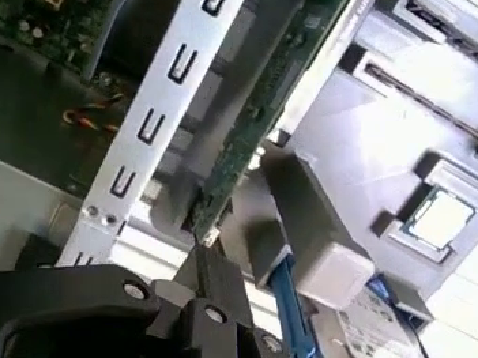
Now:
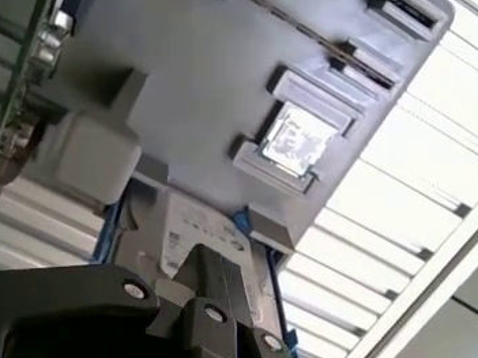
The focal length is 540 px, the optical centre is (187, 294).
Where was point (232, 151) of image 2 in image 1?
[377, 227]
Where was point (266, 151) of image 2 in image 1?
[411, 228]
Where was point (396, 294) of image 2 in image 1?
out of view
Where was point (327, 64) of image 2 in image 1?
[474, 152]
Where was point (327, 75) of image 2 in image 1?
[473, 161]
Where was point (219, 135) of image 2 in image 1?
[366, 212]
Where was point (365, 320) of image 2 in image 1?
out of view
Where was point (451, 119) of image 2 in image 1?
out of view
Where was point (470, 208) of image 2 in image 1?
out of view
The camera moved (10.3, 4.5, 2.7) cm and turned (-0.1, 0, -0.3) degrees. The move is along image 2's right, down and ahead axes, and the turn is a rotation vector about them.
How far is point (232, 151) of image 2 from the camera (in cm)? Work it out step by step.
In image 1: (377, 227)
Lens distortion: small
Corrected for the turn = (377, 227) rotated by (0.1, 0, 0.3) degrees = (377, 227)
Parallax in x = 377 - 232 = 145 px
Pixels from centre = 377 - 187 = 190 px
Depth = (focal length × move right - pixels from centre × move ahead) / parallax = (540 × 10.3 - 190 × 2.7) / 145 = (5562 - 513) / 145 = 5049 / 145 = 34.8 cm
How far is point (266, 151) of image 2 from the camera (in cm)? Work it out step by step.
In image 1: (411, 228)
Lens distortion: small
Corrected for the turn = (411, 228) rotated by (0.1, 0, 0.3) degrees = (411, 228)
Parallax in x = 411 - 266 = 145 px
Pixels from centre = 411 - 187 = 224 px
Depth = (focal length × move right - pixels from centre × move ahead) / parallax = (540 × 10.3 - 224 × 2.7) / 145 = (5562 - 604.8) / 145 = 4957.2 / 145 = 34.2 cm
